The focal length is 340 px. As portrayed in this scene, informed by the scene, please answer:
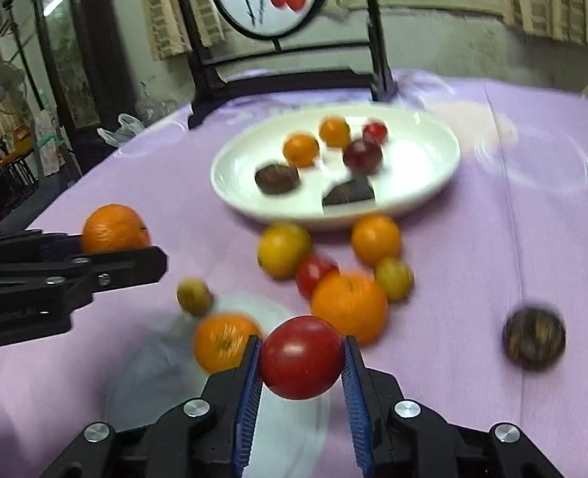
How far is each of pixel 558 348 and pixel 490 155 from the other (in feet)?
0.79

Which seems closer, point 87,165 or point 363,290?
point 363,290

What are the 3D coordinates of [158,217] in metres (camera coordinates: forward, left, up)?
(0.361, 0.154, 0.025)

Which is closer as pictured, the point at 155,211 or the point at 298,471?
the point at 298,471

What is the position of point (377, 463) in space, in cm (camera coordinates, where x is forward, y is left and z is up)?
(5.8, -1.7, -4.7)

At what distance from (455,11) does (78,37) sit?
1576 millimetres

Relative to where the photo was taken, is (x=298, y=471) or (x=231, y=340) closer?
(x=298, y=471)

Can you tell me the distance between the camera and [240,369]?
3.69 inches

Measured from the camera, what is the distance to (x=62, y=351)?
23.6 centimetres

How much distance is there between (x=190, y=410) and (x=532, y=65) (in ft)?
3.94

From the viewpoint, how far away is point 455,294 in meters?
0.21

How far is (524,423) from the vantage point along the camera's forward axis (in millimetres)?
129

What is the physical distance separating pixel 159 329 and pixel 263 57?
0.48m

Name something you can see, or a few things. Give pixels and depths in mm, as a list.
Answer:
- red tomato (300, 357): 103 mm

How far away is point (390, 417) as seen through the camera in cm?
6.9

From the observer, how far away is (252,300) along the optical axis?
9.53 inches

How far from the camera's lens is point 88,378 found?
210 millimetres

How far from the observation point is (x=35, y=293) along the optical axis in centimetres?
8.6
